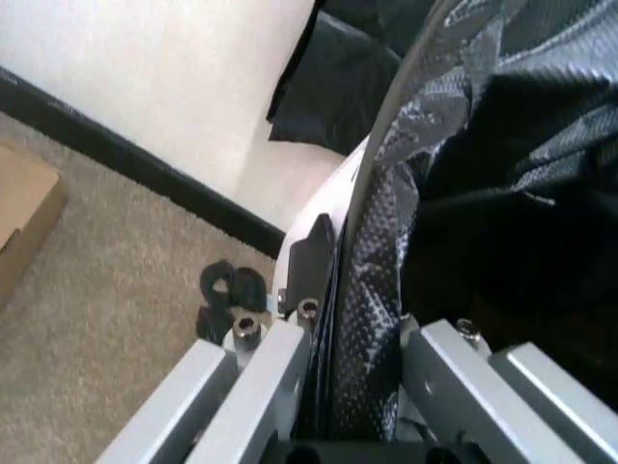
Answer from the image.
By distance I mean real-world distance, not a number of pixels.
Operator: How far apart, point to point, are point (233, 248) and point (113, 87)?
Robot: 24.1 centimetres
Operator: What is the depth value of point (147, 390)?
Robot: 36.9 centimetres
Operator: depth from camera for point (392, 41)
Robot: 31.2 centimetres
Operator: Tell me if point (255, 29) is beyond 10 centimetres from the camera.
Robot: Yes
